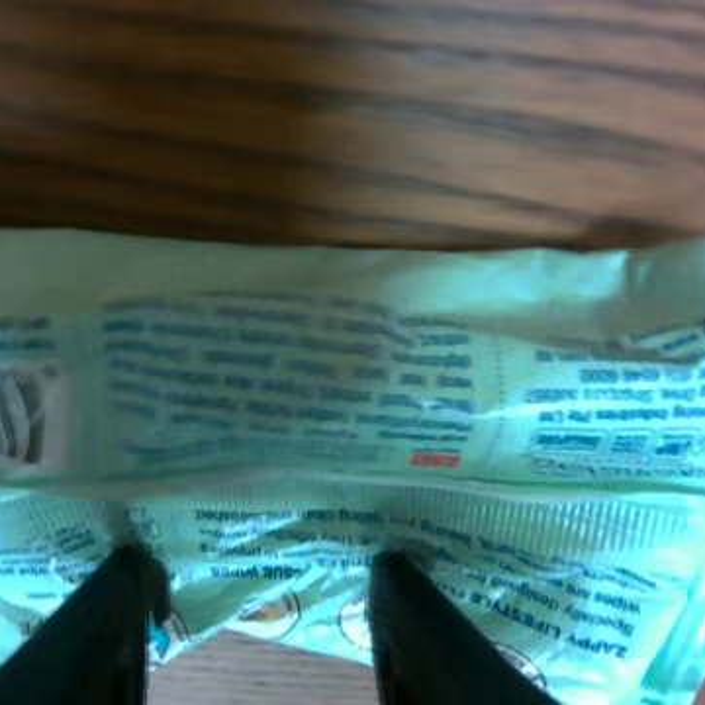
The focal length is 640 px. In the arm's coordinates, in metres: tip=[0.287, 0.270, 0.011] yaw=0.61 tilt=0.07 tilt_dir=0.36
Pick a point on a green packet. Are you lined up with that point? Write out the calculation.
Green packet: at (277, 410)
Spot straight below the gripper: (273, 582)
Error right in the picture ~ 0.001 m
Error up in the picture ~ 0.027 m
Picture right, in the arm's axes = (cos(yaw), sin(yaw)) = (cos(0.61), sin(0.61)) = (0.820, 0.573)
Picture up, in the arm's axes = (-sin(yaw), cos(yaw)) = (-0.573, 0.820)
Move = error right * picture right + error up * picture up = 0.001 * (0.820, 0.573) + 0.027 * (-0.573, 0.820) = (-0.015, 0.023) m
Goal = tip + move = (0.287, 0.270) + (-0.015, 0.023) = (0.272, 0.293) m
Length of the move = sqrt((-0.015)**2 + 0.023**2) = 0.027 m
Lined up (within 0.02 m)? 0.027 >= 0.02, so no
